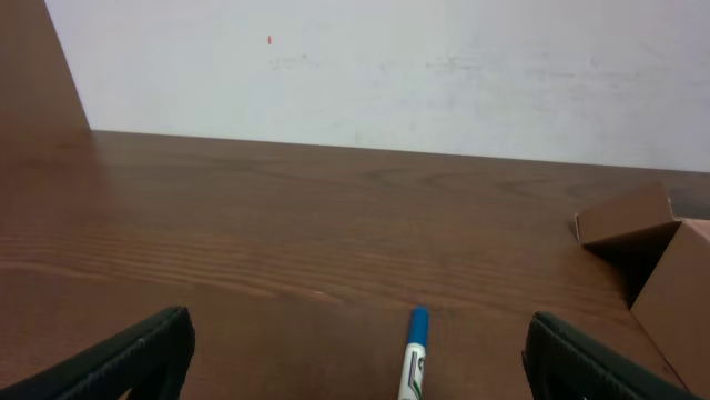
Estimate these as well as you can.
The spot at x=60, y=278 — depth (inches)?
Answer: 13.5 in.
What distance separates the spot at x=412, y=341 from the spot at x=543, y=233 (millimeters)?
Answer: 242 mm.
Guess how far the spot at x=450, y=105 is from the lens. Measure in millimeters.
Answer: 572 mm.
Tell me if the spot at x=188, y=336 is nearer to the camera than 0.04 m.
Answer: No.
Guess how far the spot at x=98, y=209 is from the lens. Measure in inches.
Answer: 17.5 in.
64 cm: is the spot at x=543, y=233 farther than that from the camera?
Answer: No.
